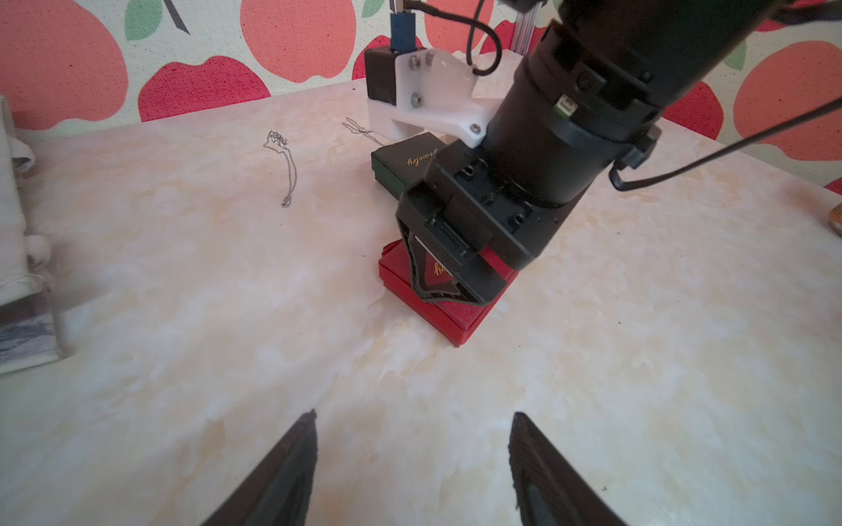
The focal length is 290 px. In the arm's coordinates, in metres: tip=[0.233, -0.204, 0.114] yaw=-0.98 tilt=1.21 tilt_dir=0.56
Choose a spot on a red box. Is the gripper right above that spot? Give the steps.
Red box: pixel (454, 318)
Spot straight below the gripper: (404, 477)
Error right in the image ≈ 0.031 m
Error up in the image ≈ 0.079 m
Image right, in the arm's axes = (cos(yaw), sin(yaw)) = (cos(-0.98), sin(-0.98)) = (0.557, -0.830)
Image up, in the arm's axes = (-sin(yaw), cos(yaw)) = (0.830, 0.557)
Move = error right × image right + error up × image up = 0.031 × (0.557, -0.830) + 0.079 × (0.830, 0.557) = (0.083, 0.018) m
New position = tip + move = (0.233, -0.204) + (0.083, 0.018) = (0.316, -0.186) m
Distance to move = √(0.083² + 0.018²) = 0.085 m
Lined up (within 0.02 m)? 0.085 ≥ 0.02, so no
